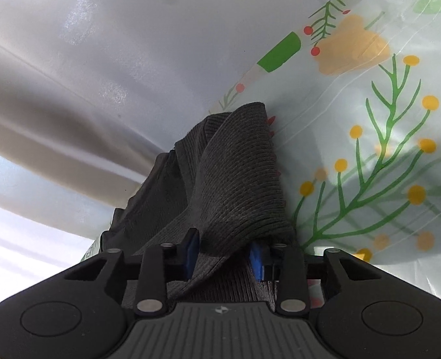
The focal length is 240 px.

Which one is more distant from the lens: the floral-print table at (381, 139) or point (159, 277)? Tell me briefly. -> My answer is the floral-print table at (381, 139).
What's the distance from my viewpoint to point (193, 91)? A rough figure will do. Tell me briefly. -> Somewhere near 337 millimeters.
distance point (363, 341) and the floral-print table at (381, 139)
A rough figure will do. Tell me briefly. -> 129 millimeters or so.
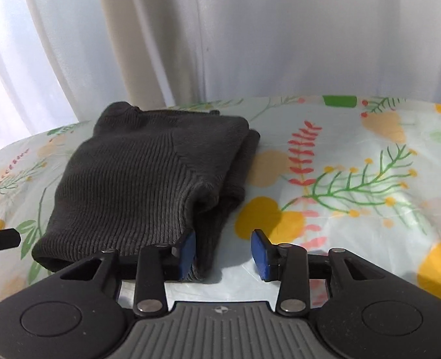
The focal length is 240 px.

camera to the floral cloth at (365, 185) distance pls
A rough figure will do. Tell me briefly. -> Estimated at 222 millimeters.
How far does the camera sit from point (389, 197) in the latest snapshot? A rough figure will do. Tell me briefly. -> Looks like 203 millimeters.
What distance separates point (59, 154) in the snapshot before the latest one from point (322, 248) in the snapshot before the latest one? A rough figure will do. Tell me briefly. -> I'd say 382 millimeters.
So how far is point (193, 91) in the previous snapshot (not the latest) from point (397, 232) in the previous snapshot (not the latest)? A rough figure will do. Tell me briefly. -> Looks like 311 millimeters.
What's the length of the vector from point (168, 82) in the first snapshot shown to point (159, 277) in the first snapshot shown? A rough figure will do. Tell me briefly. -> Roughly 303 millimeters in a straight line.
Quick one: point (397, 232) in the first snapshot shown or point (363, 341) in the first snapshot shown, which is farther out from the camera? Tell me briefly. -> Point (397, 232) in the first snapshot shown lies farther out.
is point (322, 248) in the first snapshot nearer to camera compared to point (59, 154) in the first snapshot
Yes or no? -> yes
